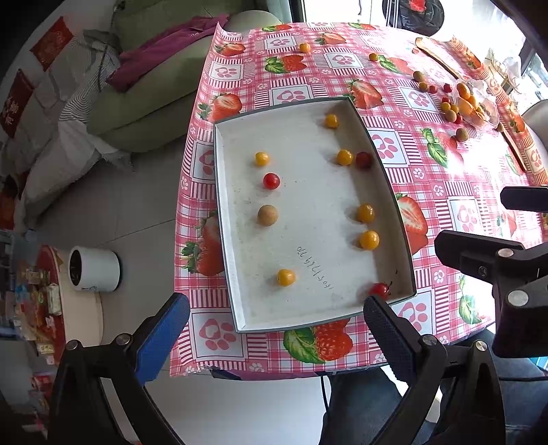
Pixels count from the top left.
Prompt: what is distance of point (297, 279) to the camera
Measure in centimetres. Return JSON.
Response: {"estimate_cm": 24.8}

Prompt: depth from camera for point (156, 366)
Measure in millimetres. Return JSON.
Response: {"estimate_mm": 66}

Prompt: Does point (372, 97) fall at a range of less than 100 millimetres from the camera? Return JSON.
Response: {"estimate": false}

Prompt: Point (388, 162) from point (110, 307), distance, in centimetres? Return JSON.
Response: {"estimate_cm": 143.2}

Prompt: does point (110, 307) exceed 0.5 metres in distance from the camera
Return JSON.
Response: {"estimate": true}

